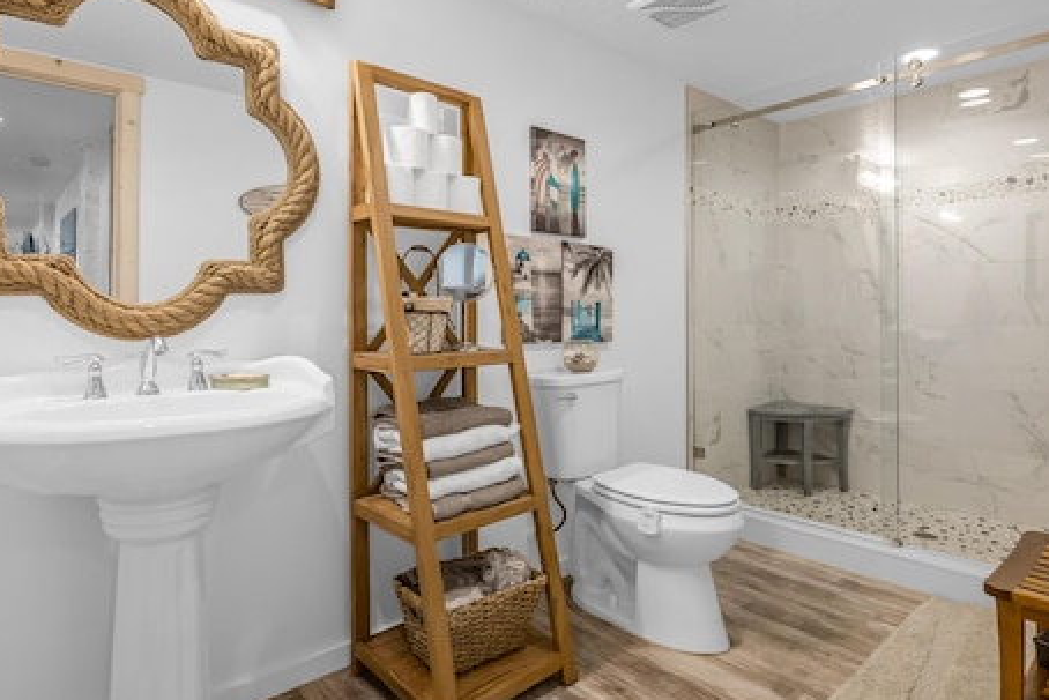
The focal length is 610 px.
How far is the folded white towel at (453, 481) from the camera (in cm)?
164.2
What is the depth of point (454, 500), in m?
1.63
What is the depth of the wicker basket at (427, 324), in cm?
166.4
